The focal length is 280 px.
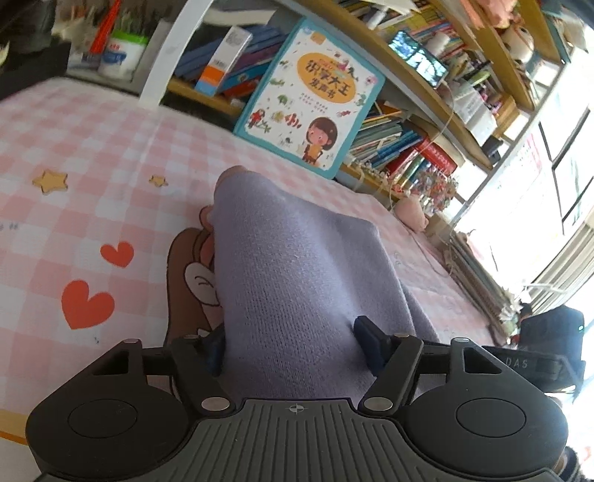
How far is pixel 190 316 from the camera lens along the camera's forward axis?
0.527 feet

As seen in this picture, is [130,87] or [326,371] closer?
[326,371]

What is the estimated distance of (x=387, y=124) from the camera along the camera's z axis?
2.069ft

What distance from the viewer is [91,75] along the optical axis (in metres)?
0.343

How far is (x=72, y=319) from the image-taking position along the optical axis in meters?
0.108

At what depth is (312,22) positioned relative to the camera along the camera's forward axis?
0.397m

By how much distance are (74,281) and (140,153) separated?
7.44 inches

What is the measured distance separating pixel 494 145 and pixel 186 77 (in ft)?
2.777

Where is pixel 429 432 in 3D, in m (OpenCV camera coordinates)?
(0.029, 0.040, 0.048)

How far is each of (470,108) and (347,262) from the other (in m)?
0.644

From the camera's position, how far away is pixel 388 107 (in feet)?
2.029

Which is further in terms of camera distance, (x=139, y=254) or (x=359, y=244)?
(x=359, y=244)

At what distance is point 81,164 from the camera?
18.8 cm

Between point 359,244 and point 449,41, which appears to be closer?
point 359,244

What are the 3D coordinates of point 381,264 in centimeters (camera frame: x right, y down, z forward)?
(6.8, 0.8, 21.9)

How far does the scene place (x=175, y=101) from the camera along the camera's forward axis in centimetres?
45.7

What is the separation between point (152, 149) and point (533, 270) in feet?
11.827

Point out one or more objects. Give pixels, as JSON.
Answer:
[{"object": "folded lilac knit garment", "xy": [297, 282]}]
